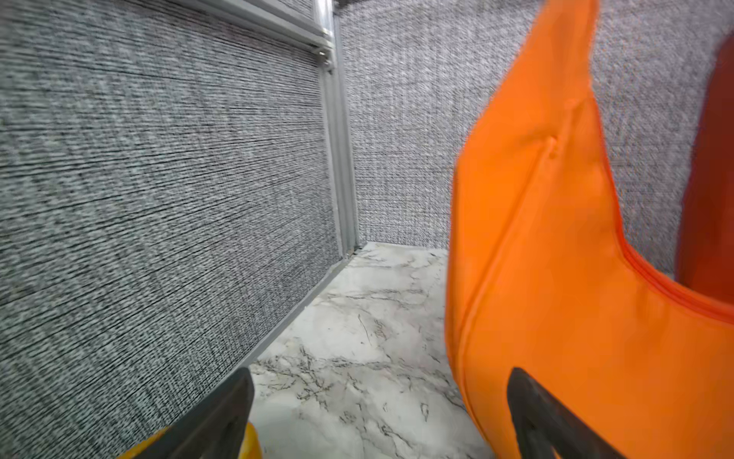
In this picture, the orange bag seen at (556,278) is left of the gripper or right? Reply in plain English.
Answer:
To bring the tool in line with the orange bag seen at (556,278), nudge it right.
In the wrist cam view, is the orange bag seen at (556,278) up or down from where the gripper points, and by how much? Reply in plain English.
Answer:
Aligning the fingers with the orange bag seen at (556,278), as seen in the wrist camera, takes a vertical move of 0.9cm up.
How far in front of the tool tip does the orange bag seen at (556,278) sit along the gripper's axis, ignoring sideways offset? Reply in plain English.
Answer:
The approach-axis offset between the TCP and the orange bag seen at (556,278) is 4.6cm.
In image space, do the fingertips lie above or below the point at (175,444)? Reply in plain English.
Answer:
The fingertips appear above the point at (175,444) in the photo.
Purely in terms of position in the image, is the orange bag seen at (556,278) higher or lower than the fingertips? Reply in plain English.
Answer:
The orange bag seen at (556,278) is higher in the image.
